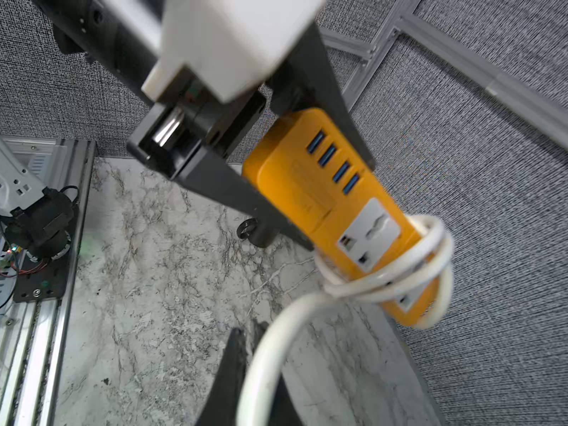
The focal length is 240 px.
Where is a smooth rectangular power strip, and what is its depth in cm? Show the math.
Pixel: (304, 166)
Edges: (294, 223), (367, 165)
Span in the image = √((367 - 294)² + (223 - 165)²) = 93 px
Physical span ≈ 4.8 cm
Distance = focal length × physical span / span in the image = 240 × 4.8 / 93 = 12.4 cm
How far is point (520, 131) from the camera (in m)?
0.439
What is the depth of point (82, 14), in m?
0.115
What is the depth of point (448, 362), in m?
0.545
